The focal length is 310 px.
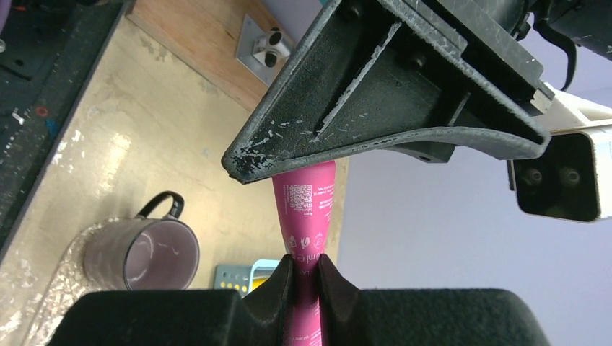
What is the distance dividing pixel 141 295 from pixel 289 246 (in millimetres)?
103

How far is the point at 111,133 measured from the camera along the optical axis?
0.376 m

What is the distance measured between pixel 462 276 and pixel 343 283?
74.4 cm

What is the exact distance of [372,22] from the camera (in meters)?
0.113

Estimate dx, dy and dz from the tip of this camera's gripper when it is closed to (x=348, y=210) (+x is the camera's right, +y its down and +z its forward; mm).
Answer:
(113, 62, 782)

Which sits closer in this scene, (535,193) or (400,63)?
(400,63)

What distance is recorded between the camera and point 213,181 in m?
0.511

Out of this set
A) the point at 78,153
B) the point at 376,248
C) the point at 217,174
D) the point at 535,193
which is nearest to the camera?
the point at 535,193

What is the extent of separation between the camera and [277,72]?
65.4 centimetres

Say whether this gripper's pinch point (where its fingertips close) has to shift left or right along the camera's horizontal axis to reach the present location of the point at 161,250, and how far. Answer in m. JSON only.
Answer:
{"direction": "left", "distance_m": 0.185}

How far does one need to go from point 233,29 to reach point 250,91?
108mm

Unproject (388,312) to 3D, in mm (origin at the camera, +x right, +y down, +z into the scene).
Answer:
(8, 15, 34)

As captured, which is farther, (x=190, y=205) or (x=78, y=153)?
(x=190, y=205)

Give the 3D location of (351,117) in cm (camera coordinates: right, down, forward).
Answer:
(1.5, -2.2, 11.9)

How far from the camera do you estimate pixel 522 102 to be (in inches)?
4.96

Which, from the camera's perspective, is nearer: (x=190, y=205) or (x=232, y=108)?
(x=190, y=205)

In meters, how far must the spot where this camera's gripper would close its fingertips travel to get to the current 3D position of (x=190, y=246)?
0.264

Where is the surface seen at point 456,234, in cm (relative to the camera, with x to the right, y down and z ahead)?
(35.6, 14.2, 76.6)

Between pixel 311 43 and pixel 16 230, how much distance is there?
35.4 centimetres

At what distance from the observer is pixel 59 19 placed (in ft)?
1.089

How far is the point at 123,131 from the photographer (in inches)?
15.24

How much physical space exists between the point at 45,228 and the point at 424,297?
40.2 centimetres

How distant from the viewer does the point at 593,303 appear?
60.1cm

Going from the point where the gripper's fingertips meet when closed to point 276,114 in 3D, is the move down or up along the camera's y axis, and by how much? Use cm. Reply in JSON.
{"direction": "up", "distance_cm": 5.8}

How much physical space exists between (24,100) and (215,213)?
27.5cm

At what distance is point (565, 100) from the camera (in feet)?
0.493

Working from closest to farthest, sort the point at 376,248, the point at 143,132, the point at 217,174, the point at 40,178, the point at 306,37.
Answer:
the point at 306,37
the point at 40,178
the point at 143,132
the point at 217,174
the point at 376,248
